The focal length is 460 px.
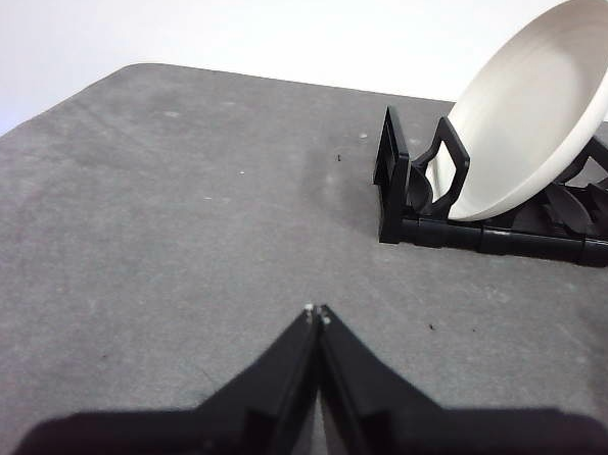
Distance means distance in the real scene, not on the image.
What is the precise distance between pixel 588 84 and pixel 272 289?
267 millimetres

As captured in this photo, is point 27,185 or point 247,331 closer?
point 247,331

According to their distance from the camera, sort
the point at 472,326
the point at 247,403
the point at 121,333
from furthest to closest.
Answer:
1. the point at 472,326
2. the point at 121,333
3. the point at 247,403

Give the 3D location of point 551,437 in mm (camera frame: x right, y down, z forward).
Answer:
(28, 24, 52)

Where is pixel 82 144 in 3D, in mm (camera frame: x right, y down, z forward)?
(-226, -85, 482)

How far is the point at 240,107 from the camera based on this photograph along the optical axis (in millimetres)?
622

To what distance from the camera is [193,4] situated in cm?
71.5

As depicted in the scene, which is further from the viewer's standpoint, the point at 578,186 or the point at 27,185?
the point at 578,186

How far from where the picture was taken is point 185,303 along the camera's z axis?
0.982 ft

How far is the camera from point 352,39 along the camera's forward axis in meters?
0.716

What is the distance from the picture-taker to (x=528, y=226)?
0.408 metres

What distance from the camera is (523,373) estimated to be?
274 mm

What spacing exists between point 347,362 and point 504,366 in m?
0.222

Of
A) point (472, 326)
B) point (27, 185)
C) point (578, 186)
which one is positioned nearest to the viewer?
point (472, 326)

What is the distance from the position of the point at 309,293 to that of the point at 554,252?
0.700 feet

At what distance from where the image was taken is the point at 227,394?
8.4 cm

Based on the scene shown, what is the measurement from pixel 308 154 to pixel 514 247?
23.8cm

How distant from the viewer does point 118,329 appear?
277 millimetres

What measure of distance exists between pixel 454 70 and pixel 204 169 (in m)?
0.464

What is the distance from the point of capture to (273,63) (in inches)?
29.44

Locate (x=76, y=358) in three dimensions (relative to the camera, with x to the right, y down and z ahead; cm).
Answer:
(-12.4, 7.1, 25.7)

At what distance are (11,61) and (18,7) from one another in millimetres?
90

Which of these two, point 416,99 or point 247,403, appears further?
point 416,99
